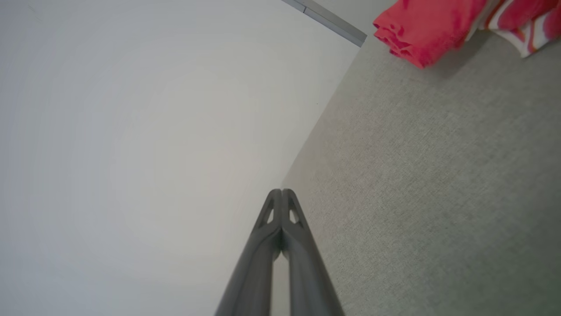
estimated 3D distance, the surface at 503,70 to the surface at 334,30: 459 millimetres
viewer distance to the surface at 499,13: 134 millimetres
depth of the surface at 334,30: 516 millimetres
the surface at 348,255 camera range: 203 millimetres
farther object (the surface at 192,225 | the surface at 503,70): the surface at 192,225
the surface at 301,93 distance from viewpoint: 551 millimetres
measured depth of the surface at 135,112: 494 millimetres
